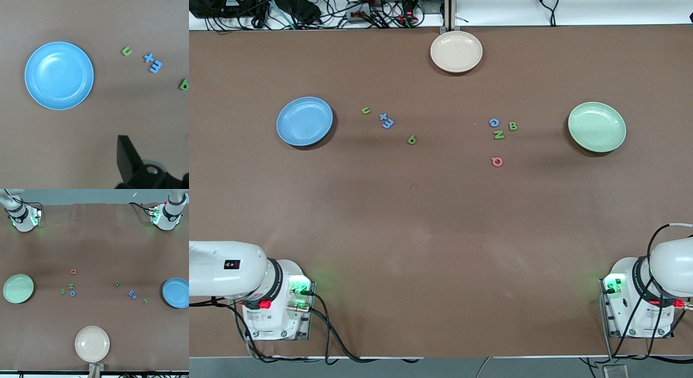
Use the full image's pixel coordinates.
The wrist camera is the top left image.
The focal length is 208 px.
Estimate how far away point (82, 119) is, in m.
0.639
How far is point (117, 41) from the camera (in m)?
0.620
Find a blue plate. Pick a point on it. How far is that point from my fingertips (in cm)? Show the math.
Where the fingertips would meet: at (56, 147), depth ≈ 16.4 cm
Blue plate: at (59, 75), depth ≈ 62.2 cm
Forward = object depth - fingertip depth = 62.2 - 16.4 = 45.8 cm
Right of the fingertips ≈ -1.8 cm
Down from the fingertips ≈ -4.1 cm
Total distance = √(forward² + right² + down²) = √(45.8² + (-1.8)² + (-4.1)²) = 46.0 cm
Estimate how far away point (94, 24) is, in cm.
61.4
